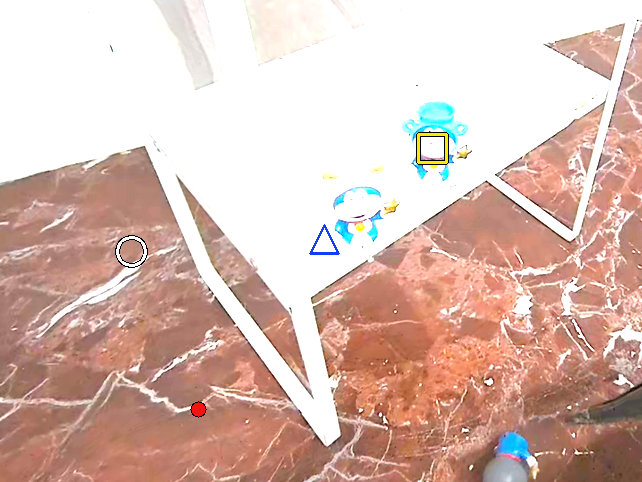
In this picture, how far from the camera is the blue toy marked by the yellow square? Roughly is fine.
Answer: 30 cm
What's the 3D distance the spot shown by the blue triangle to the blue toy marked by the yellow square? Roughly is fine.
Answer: 8 cm
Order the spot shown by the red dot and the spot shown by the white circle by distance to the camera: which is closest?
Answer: the spot shown by the red dot
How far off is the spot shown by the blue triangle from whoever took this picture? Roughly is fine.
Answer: 31 cm
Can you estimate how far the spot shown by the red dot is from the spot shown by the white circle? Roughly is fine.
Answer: 18 cm
